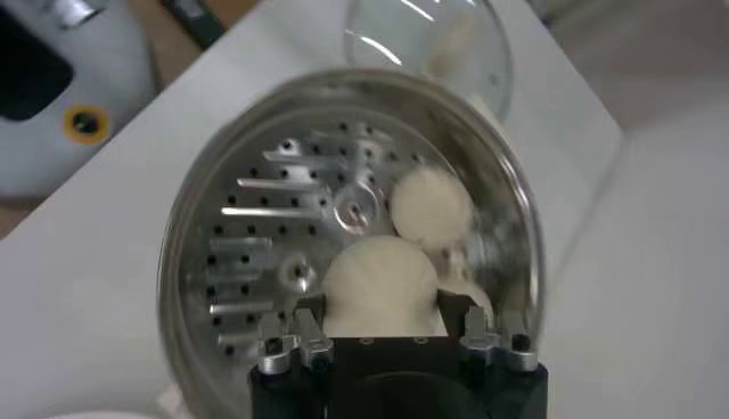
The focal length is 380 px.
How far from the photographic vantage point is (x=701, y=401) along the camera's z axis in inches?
15.55

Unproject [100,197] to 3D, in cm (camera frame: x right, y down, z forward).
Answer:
(-27.8, -2.0, 38.7)

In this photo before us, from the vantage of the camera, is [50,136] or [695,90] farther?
[50,136]

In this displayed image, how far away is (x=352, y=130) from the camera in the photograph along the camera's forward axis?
344 millimetres

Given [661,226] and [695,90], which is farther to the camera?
[695,90]

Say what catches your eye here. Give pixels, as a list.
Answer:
- baozi (382,285)

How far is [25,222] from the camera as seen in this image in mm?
361

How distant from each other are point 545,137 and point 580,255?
8.27 inches

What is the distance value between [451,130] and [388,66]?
0.250 m

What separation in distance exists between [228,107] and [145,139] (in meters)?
0.097

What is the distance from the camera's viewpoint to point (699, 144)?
608 mm

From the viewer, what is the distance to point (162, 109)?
1.368 ft

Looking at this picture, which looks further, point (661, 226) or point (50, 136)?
point (50, 136)

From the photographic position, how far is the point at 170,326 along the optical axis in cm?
22.8

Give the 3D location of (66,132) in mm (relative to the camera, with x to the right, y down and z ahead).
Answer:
(-632, -176, 780)

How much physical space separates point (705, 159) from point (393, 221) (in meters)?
0.565

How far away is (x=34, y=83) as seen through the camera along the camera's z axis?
0.755 m

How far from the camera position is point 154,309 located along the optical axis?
399 millimetres
